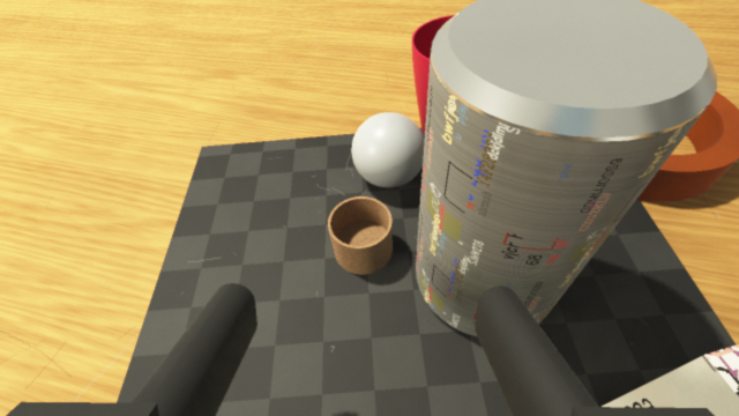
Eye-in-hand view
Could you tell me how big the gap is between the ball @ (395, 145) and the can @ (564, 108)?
29 mm

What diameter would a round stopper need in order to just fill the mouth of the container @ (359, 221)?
29 mm

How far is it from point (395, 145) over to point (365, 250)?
59 mm

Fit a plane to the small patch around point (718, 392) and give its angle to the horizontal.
90 deg

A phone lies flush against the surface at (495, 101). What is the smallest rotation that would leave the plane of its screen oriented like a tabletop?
45 deg

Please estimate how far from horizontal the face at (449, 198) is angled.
90 deg

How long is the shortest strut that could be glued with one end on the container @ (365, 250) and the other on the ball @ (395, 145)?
18 mm

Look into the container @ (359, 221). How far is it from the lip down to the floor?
19 mm

